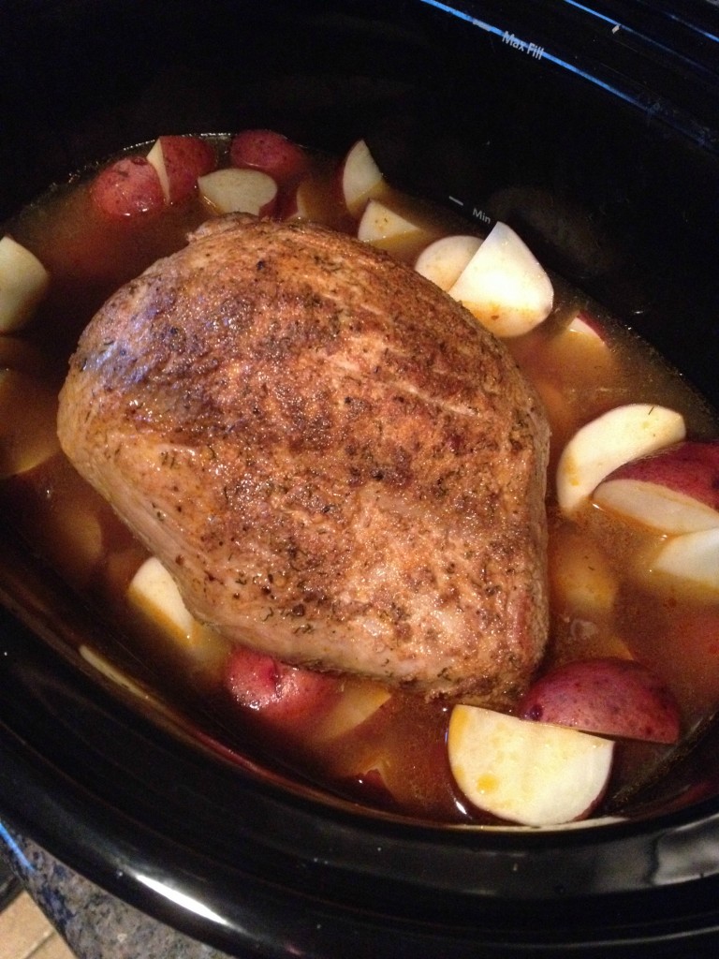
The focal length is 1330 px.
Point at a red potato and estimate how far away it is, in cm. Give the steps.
Position in the image: (604, 700)
Edges: (529, 690), (679, 710)
Span in pixels = √((679 − 529)² + (710 − 690)²) = 151 px
Physical span ≈ 5.0 cm
Depth = focal length × physical span / span in pixels = 1330 × 5.0 / 151 = 44.0 cm
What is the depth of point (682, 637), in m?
0.477
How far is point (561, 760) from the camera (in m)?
0.430
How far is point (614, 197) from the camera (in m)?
0.519
